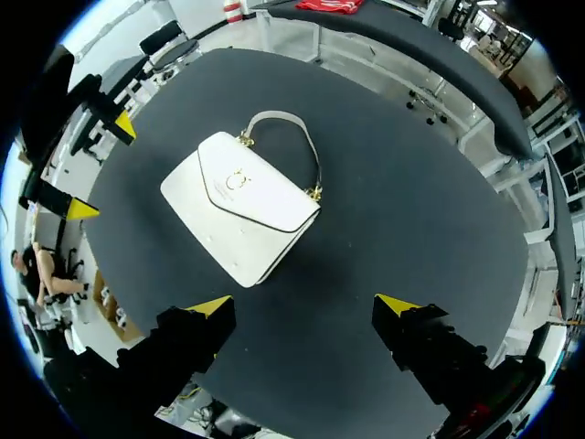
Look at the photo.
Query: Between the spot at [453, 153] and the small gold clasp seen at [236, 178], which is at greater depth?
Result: the spot at [453, 153]
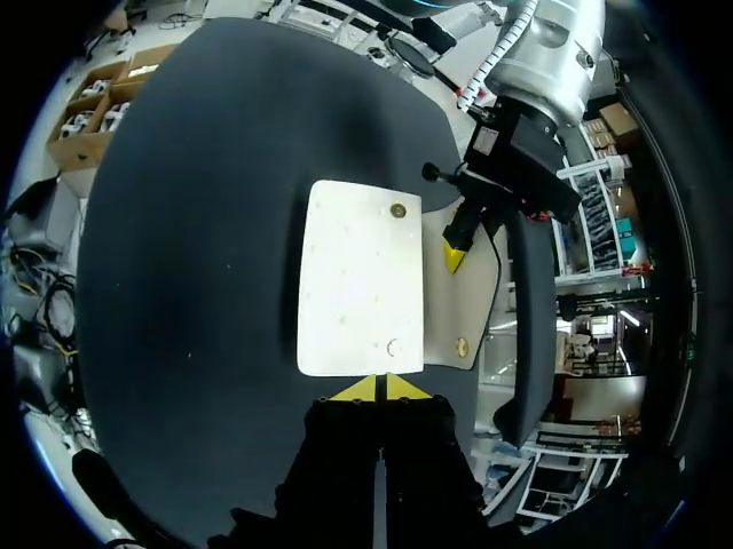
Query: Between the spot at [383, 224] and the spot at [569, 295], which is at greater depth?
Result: the spot at [569, 295]
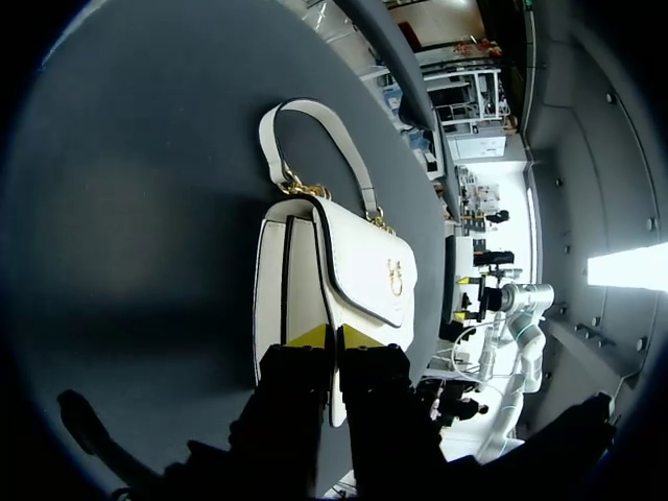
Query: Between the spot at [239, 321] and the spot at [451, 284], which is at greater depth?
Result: the spot at [451, 284]
